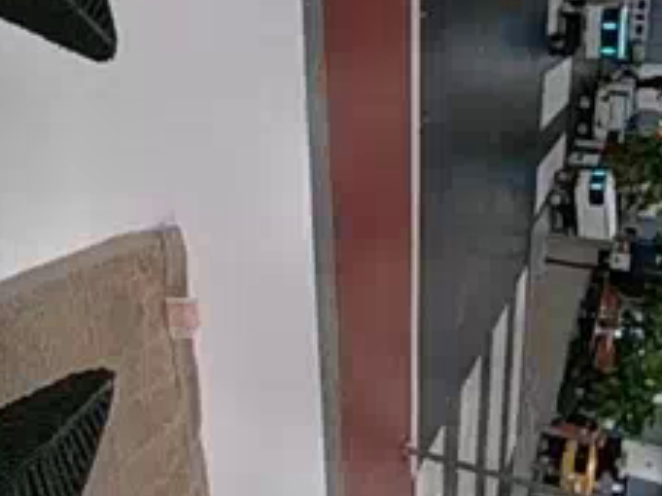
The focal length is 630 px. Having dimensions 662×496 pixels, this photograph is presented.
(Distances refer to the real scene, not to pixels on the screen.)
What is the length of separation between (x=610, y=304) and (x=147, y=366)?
12818 millimetres

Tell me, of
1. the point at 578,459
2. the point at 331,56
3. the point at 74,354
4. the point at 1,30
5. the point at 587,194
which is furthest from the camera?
the point at 578,459

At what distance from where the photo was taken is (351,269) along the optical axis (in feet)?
8.460

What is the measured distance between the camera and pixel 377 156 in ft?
8.757

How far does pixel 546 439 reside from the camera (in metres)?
8.308

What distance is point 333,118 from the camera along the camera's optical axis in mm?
2279

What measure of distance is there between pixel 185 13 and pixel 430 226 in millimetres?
3146

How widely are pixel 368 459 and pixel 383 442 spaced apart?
0.191 m

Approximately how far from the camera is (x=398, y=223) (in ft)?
9.794

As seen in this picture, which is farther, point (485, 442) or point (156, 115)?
point (485, 442)

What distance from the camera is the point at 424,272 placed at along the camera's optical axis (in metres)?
3.444

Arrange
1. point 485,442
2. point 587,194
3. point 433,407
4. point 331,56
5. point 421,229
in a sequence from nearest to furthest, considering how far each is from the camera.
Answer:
1. point 331,56
2. point 421,229
3. point 433,407
4. point 485,442
5. point 587,194

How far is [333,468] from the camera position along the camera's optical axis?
2.719 metres

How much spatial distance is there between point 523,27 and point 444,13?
2087 mm

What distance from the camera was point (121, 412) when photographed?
363 millimetres

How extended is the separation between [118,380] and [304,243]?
211 mm

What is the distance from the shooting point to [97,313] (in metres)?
0.337

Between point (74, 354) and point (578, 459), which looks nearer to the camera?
point (74, 354)

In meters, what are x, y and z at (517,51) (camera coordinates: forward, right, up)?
(4.843, 1.478, 1.558)

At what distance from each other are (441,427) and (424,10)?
104.59 inches

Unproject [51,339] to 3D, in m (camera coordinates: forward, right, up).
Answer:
(0.314, -0.135, -0.044)

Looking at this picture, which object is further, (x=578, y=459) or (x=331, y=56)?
(x=578, y=459)

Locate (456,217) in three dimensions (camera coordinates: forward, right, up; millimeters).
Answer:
(3899, 784, 193)
